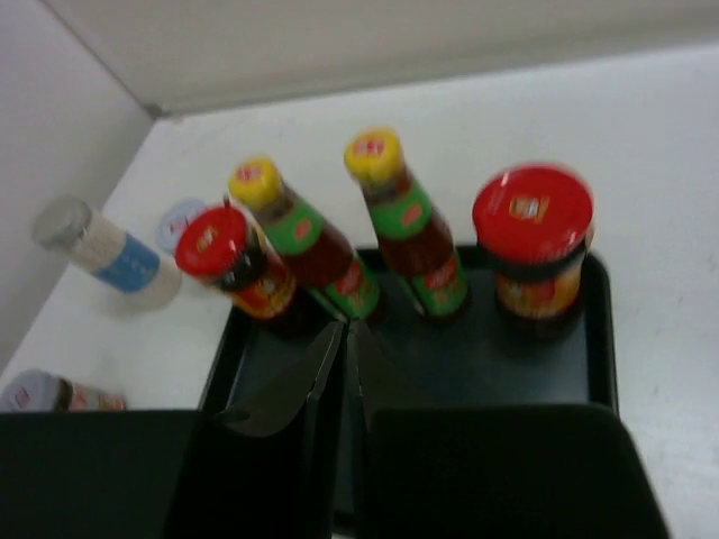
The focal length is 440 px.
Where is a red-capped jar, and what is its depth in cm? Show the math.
Location: (533, 212)
Endpoints: (485, 250), (586, 250)
Apparent span = 586 − 485 = 101 px
True span ≈ 5.6 cm
Distance from the camera = focal length × true span ÷ apparent span = 440 × 5.6 ÷ 101 = 24.4 cm
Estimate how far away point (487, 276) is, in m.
0.39
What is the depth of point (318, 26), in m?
0.57
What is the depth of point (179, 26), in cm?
63.3
